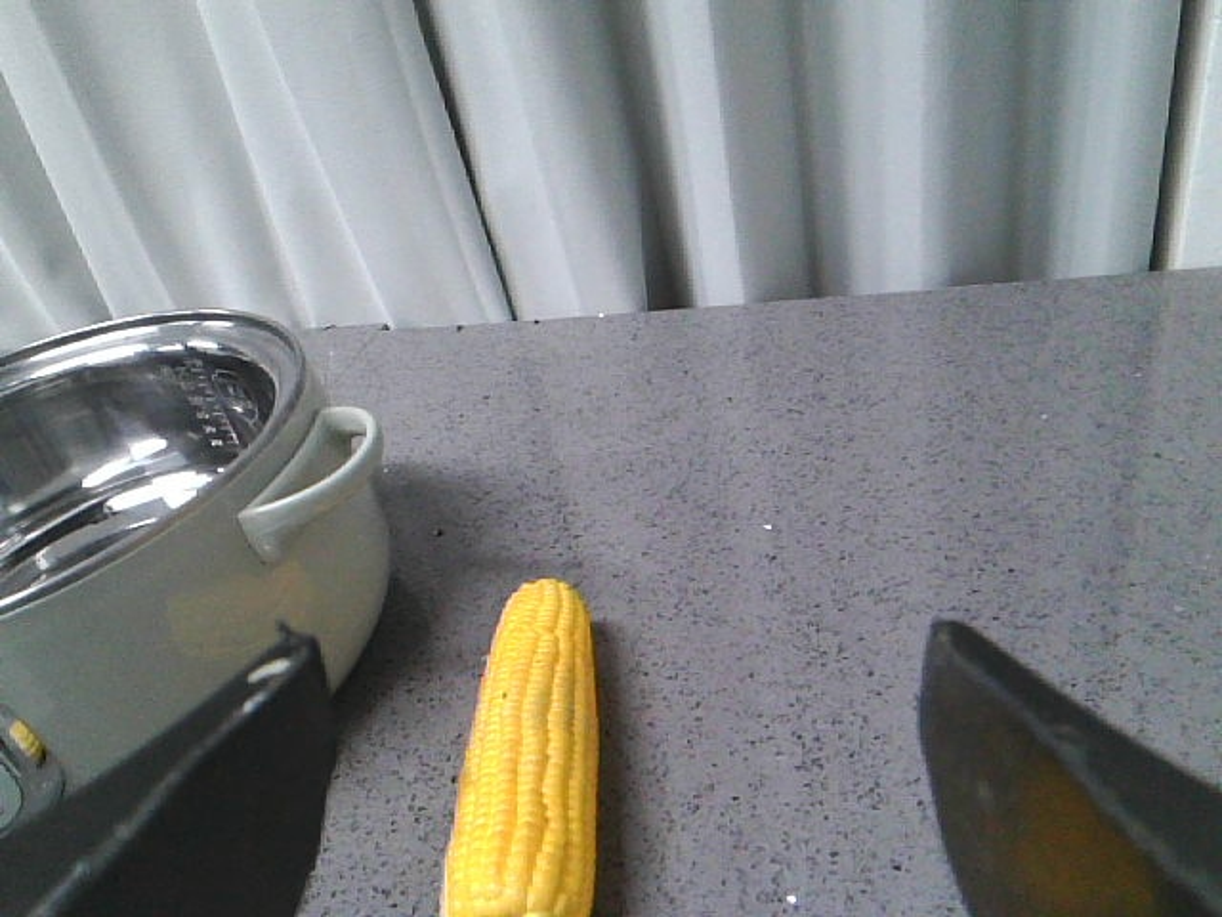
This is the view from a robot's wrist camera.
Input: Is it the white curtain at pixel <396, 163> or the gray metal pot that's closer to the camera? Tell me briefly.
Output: the gray metal pot
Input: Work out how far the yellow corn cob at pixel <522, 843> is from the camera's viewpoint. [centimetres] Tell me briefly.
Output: 29.5 centimetres or so.
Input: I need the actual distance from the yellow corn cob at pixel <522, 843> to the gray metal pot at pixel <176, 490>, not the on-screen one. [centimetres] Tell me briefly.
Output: My estimate is 30.5 centimetres.
